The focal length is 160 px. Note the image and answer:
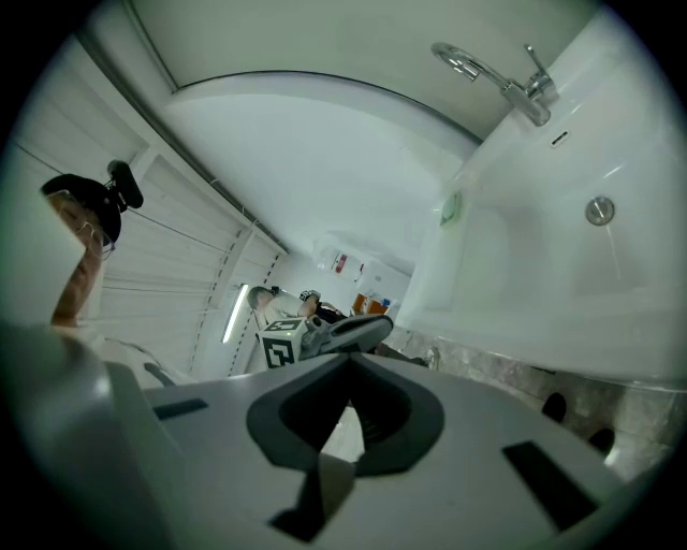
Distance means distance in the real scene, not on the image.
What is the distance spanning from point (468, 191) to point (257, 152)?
3.215 ft

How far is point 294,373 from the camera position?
2.95 inches

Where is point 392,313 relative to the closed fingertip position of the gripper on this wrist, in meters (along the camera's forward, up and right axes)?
(1.783, -0.432, 0.570)

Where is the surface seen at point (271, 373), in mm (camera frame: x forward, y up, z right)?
(73, -53, -39)

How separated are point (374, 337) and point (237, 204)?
7.489 feet

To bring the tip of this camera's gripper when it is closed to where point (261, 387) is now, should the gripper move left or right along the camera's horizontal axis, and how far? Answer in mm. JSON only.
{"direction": "left", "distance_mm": 31}

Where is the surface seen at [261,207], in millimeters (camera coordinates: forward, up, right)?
(1540, 693, -896)

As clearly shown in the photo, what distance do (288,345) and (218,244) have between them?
2571mm

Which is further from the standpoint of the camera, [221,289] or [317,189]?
[221,289]

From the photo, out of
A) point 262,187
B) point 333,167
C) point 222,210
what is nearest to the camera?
point 333,167

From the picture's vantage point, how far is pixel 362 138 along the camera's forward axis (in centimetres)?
43.7

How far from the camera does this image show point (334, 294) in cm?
316.7

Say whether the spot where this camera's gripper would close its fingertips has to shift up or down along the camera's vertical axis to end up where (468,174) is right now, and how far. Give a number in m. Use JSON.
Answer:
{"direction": "up", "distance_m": 0.344}

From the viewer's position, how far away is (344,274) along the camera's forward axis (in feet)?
5.563

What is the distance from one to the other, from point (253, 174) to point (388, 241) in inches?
41.41

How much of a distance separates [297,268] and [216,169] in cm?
245.3

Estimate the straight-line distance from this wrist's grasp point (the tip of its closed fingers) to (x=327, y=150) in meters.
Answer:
0.692

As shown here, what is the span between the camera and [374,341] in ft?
0.695

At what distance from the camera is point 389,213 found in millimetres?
792

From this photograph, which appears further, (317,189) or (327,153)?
(317,189)

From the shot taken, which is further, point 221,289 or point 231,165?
point 221,289

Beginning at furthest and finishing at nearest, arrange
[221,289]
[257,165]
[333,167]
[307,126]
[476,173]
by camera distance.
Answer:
[221,289], [257,165], [333,167], [307,126], [476,173]

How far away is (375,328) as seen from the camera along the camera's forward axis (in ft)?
0.701

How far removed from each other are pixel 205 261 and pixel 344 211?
87.14 inches

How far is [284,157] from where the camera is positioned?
2.177 feet

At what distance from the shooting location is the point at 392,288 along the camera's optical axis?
1.695 meters

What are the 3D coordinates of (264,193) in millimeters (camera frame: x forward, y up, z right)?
(1167, 647, -663)
